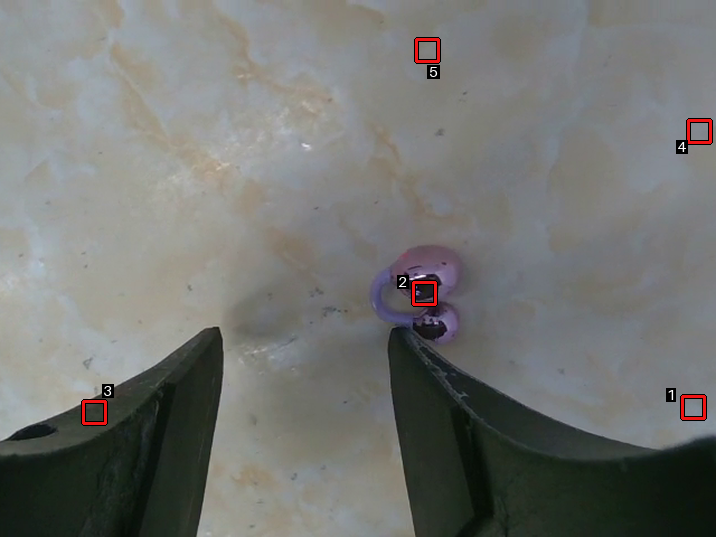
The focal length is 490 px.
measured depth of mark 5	5.0 in.
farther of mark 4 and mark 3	Mark 4.
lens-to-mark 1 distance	6.1 in.
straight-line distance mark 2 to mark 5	2.6 in.
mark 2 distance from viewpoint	5.6 in.
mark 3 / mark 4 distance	6.0 in.
